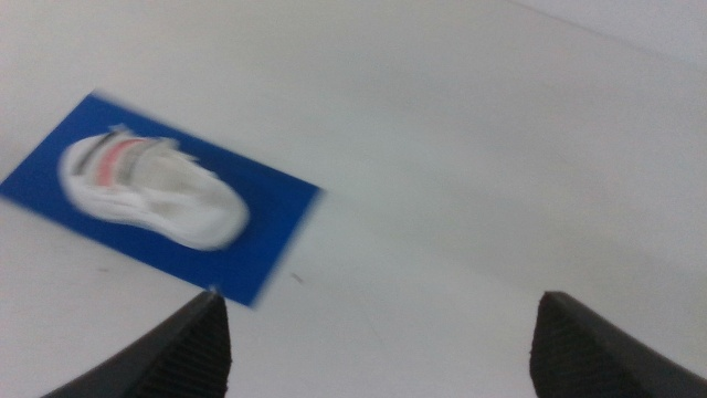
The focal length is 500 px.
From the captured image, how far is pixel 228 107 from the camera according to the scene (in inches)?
16.03

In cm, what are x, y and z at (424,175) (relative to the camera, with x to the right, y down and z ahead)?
(6.1, -2.0, 38.5)

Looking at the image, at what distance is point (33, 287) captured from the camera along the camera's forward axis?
0.312 meters

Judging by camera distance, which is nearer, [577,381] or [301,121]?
[577,381]

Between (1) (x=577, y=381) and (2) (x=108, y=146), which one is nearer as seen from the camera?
(1) (x=577, y=381)

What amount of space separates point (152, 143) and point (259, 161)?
7.8 cm

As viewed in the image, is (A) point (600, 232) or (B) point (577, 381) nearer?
(B) point (577, 381)

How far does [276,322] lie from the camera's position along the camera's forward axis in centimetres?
31.4

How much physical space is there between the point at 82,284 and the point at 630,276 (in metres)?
0.369

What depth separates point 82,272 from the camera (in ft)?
1.050

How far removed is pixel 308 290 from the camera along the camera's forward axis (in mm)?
328

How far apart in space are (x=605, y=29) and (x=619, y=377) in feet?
1.655

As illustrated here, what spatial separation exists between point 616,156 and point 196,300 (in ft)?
1.323

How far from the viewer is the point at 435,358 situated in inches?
12.23

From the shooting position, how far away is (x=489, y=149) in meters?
0.407

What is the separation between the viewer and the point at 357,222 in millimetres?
359

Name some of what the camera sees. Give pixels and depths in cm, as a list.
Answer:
- mat [271,226]: 35.0 cm
- shoe [149,194]: 30.8 cm

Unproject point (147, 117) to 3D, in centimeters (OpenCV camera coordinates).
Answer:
(-15.6, -6.6, 39.3)
